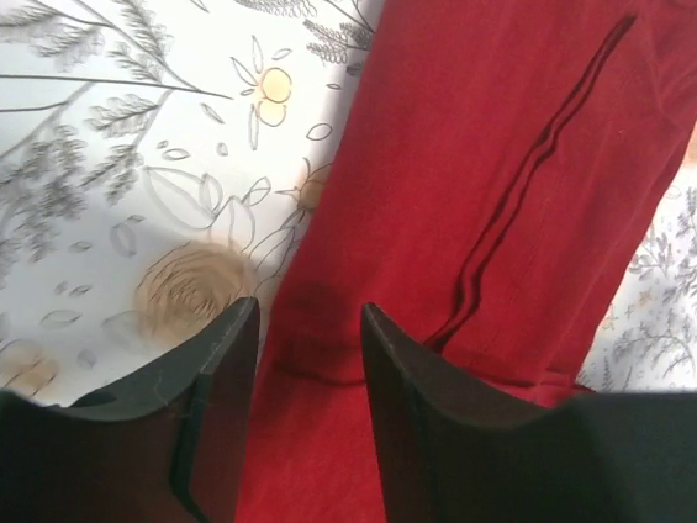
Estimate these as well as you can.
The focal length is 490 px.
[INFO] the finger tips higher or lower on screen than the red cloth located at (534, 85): Lower.
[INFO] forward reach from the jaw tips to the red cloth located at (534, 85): 9.5cm.
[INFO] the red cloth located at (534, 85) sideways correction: Right 9.2cm.
